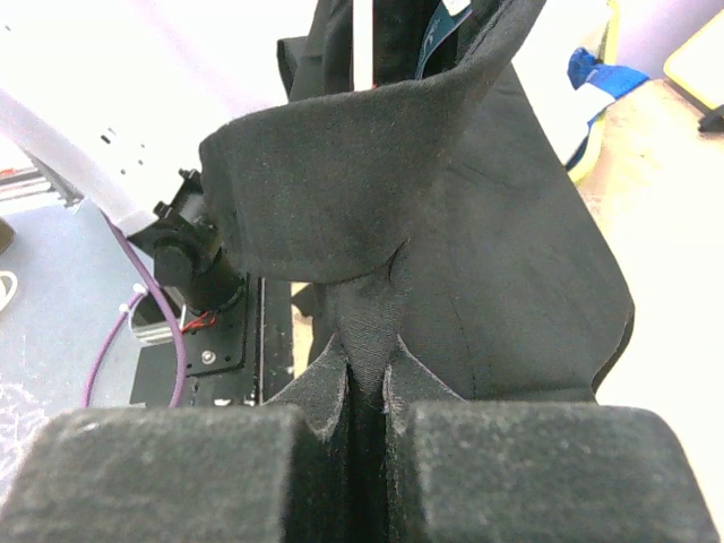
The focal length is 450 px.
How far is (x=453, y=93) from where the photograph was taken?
90 millimetres

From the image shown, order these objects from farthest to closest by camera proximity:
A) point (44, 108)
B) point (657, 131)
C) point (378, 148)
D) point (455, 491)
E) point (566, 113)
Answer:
point (657, 131)
point (566, 113)
point (44, 108)
point (378, 148)
point (455, 491)

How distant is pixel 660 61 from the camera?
26.43 inches

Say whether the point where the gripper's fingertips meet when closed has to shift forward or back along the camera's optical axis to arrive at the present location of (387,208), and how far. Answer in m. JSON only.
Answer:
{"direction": "back", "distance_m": 0.044}

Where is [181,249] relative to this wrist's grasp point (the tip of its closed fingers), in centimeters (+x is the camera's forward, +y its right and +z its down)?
(24.2, -16.5, -4.1)

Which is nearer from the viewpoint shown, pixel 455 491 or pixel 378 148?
pixel 455 491

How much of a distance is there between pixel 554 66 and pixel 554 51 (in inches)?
0.76

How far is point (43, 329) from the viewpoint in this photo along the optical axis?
51.7 centimetres

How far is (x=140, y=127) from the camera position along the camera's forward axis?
0.371 metres

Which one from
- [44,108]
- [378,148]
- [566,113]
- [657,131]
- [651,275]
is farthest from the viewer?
[657,131]

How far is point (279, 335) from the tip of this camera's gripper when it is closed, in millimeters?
337

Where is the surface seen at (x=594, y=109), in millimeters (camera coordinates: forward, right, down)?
(336, 172, -129)

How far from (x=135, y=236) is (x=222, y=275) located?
0.304 feet

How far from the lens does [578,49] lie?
1.282 feet

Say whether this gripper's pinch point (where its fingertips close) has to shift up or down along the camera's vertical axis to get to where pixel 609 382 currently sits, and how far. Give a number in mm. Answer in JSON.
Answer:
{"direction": "down", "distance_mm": 75}

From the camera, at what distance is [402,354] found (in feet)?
0.348

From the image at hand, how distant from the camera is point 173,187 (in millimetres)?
384

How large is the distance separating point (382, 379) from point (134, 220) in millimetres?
351

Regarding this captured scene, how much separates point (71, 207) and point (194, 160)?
1.266 feet

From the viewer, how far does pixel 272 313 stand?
491 mm

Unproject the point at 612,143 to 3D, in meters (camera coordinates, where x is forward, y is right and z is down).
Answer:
(0.574, 0.317, -0.175)

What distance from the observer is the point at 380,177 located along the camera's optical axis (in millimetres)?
100

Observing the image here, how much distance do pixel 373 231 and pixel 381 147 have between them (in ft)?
0.070

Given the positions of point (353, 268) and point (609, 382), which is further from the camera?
point (609, 382)

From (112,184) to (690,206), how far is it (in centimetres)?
57.5

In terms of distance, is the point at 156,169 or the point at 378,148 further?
the point at 156,169

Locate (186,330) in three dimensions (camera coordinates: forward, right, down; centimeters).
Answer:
(47.6, -19.7, 5.7)
